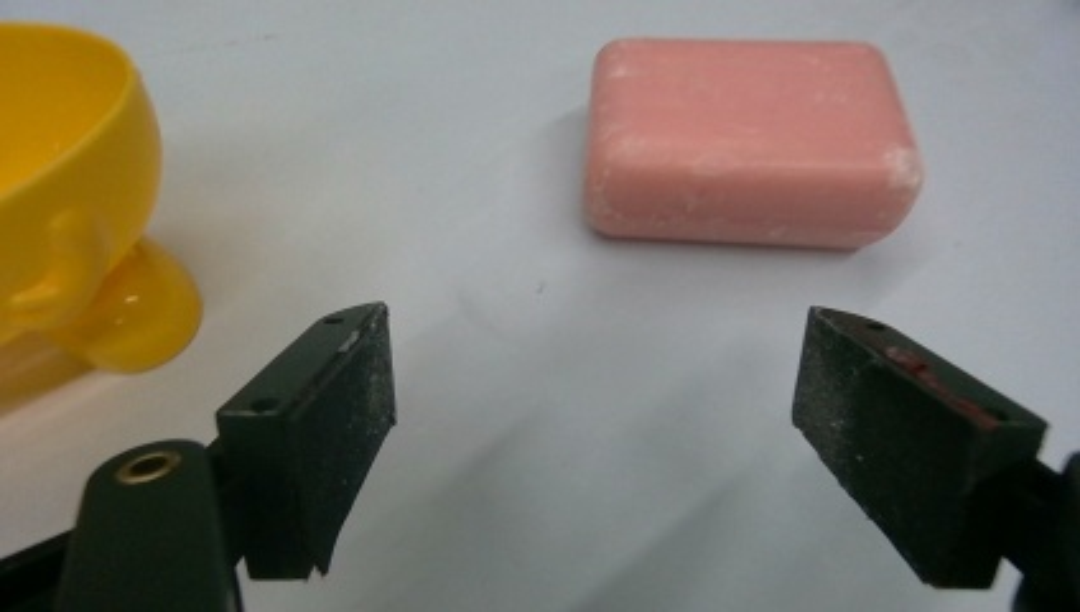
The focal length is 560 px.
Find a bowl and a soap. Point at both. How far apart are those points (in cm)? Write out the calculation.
Bowl: at (80, 192), depth ~ 9.8 cm
Soap: at (750, 141), depth ~ 12.5 cm
Gap across the image ~ 13.1 cm
Depth gap = 12.5 - 9.8 = 2.7 cm
Straight-line distance = sqrt(gap across the image**2 + depth gap**2) = sqrt(13.1**2 + 2.7**2) = 13.4 cm
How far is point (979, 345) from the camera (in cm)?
12.8
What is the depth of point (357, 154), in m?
0.17
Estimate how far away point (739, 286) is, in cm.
14.0
